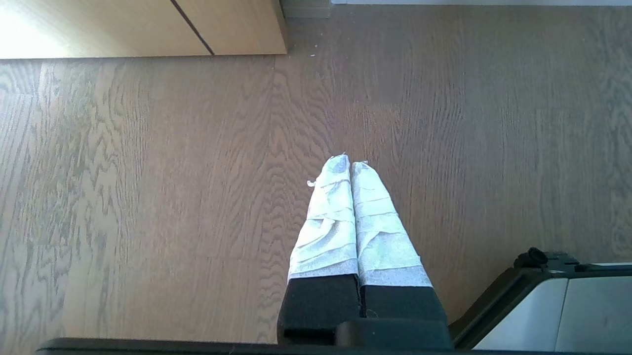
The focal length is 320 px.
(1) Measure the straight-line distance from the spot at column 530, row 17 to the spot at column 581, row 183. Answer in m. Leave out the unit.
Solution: 0.357
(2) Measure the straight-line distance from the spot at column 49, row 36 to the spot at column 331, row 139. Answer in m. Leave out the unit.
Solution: 0.580
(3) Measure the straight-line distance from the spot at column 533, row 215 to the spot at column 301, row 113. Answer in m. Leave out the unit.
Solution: 0.498
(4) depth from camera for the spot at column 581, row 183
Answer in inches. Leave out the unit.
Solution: 24.4
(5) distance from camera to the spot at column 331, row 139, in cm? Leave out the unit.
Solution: 65.4
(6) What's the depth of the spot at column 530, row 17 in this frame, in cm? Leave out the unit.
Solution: 66.6
